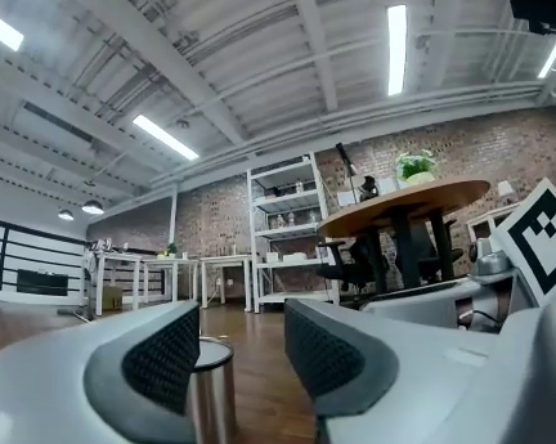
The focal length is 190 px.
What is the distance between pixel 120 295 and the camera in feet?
6.967

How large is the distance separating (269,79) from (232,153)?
1.479m

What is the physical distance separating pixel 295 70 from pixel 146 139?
2799mm

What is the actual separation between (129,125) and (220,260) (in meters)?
2.804

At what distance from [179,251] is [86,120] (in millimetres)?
3003

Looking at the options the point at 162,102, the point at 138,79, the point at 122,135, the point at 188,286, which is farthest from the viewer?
the point at 188,286

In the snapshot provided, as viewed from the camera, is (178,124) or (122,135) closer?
(178,124)

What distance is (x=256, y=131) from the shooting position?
336.3cm

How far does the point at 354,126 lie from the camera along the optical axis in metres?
3.065

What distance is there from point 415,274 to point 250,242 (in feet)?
8.928

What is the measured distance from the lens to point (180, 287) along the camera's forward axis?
353.8cm

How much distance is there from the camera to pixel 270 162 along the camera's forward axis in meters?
3.452

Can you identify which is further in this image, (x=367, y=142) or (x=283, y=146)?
(x=283, y=146)

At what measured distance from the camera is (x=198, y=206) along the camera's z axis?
3785 millimetres

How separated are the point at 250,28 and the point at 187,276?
13.558ft

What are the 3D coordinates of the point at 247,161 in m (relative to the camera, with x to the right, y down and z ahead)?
(-0.576, -1.190, 3.643)

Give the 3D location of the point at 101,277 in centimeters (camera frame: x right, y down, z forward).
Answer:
(-195.6, 68.2, 161.7)

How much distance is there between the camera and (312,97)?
2.696m

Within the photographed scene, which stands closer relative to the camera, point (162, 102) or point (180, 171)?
point (162, 102)

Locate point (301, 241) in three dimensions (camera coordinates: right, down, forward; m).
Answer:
(0.366, 0.296, 2.995)

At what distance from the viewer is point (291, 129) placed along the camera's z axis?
2.827 metres

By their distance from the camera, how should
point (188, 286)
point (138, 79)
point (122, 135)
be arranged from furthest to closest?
point (188, 286), point (122, 135), point (138, 79)

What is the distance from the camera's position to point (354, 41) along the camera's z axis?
71.51 inches
